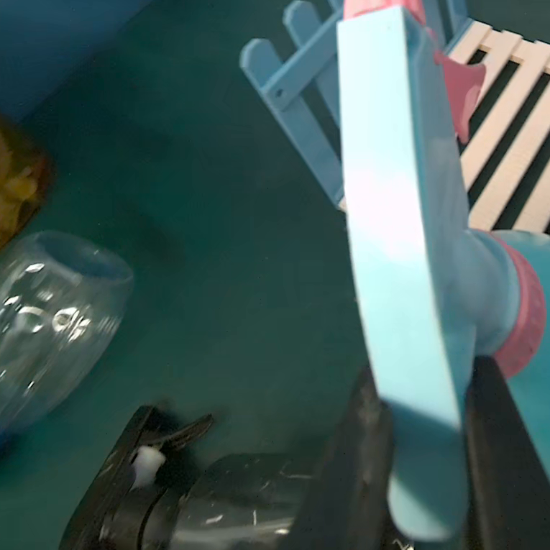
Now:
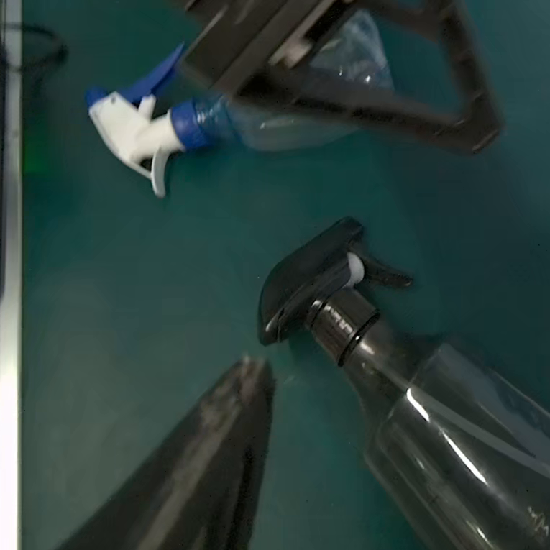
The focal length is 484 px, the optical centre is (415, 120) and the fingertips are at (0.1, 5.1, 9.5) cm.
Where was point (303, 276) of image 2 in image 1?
[85, 519]
